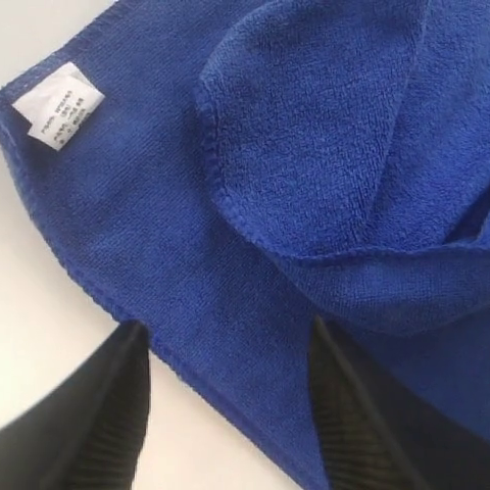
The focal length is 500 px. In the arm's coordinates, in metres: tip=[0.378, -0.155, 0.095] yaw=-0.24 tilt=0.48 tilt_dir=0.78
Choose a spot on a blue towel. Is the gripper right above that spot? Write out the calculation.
Blue towel: pixel (351, 168)
Going straight down, the gripper lands at: (179, 317)
Offset right in the image ≈ 0.067 m
Offset up in the image ≈ 0.055 m
Image right, in the arm's axes = (cos(yaw), sin(yaw)) = (cos(-0.24), sin(-0.24)) = (0.971, -0.238)
Image up, in the arm's axes = (-sin(yaw), cos(yaw)) = (0.238, 0.971)
Move = offset right × image right + offset up × image up = 0.067 × (0.971, -0.238) + 0.055 × (0.238, 0.971) = (0.078, 0.037) m
Target = tip + move = (0.378, -0.155) + (0.078, 0.037) = (0.456, -0.118) m
Distance to move = √(0.078² + 0.037²) = 0.086 m
Lined up (within 0.02 m)? 0.086 ≥ 0.02, so no
